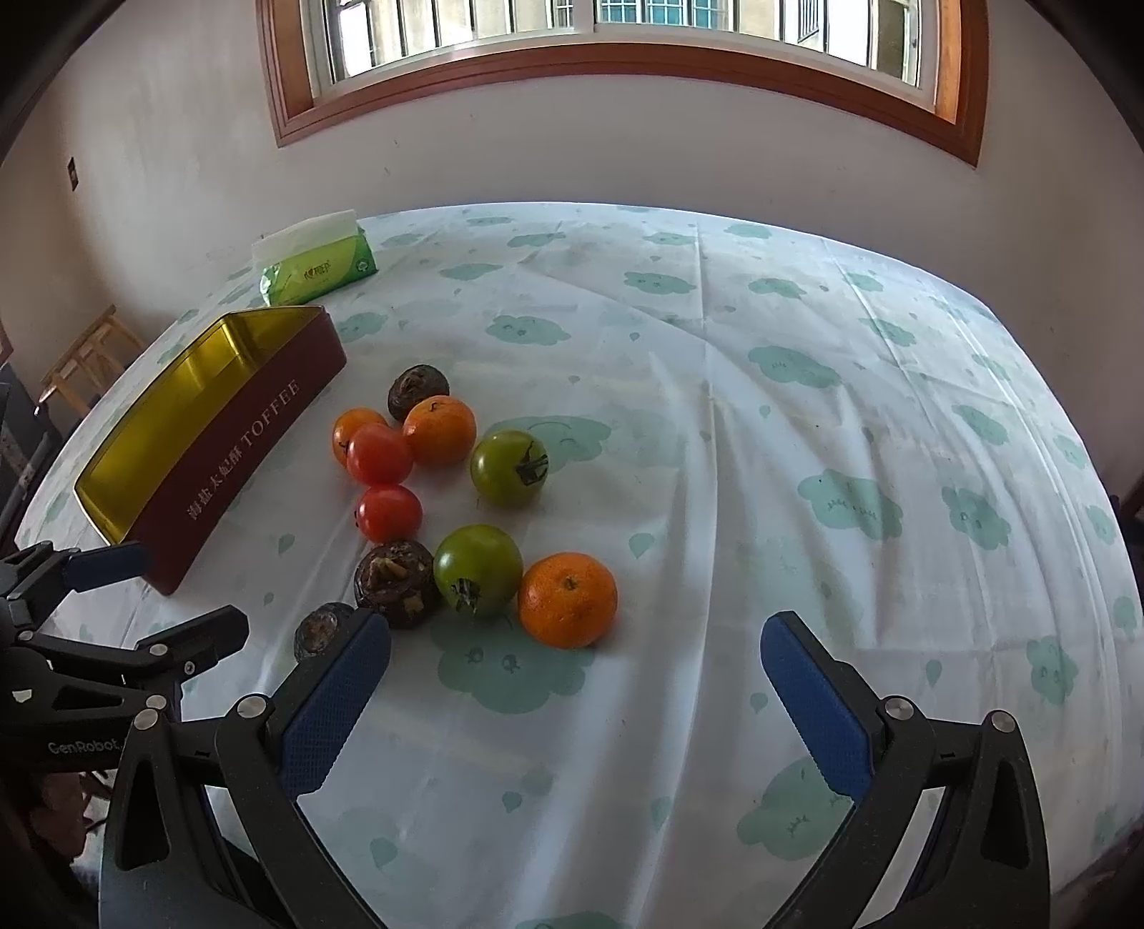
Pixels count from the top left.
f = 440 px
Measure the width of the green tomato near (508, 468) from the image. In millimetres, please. approx. 36 millimeters
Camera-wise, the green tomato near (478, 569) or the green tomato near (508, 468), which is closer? the green tomato near (478, 569)
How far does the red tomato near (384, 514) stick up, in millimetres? approx. 27 millimeters
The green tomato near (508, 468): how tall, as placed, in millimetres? approx. 32 millimeters
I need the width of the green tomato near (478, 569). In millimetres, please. approx. 35 millimeters
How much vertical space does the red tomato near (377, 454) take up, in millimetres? approx. 41 millimeters
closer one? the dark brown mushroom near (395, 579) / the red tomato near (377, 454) the dark brown mushroom
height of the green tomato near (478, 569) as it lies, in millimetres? approx. 33 millimeters
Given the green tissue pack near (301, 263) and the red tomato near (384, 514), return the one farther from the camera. the green tissue pack
